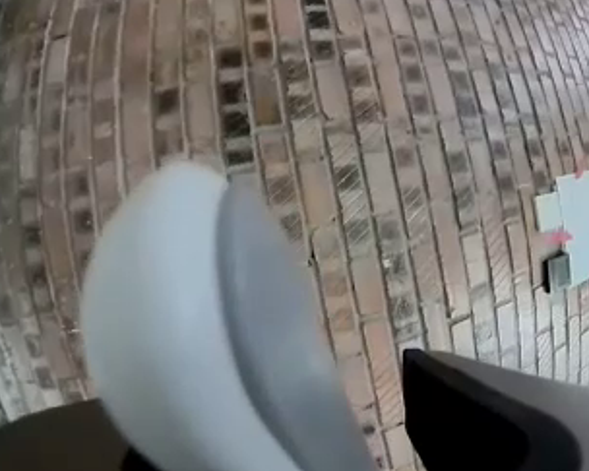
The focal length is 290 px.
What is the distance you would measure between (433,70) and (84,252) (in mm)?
751

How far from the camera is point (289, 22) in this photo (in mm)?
489

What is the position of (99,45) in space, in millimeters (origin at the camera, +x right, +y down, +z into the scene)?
(-394, -354, 469)

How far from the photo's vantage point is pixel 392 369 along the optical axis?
0.51 metres

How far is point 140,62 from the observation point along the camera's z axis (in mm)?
475

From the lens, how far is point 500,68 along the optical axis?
0.52m

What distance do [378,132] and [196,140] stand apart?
32.4 centimetres

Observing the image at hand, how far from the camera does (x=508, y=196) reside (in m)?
0.52

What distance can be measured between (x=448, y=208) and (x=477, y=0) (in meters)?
0.56

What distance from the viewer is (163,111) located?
0.48 metres

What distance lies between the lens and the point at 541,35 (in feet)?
1.71

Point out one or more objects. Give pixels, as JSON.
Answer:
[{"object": "handle", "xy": [217, 347]}]

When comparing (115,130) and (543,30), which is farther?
(543,30)

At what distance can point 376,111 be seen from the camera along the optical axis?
502 millimetres

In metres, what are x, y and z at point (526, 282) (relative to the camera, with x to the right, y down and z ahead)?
(0.511, 0.115, 0.526)

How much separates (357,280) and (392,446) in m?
0.38
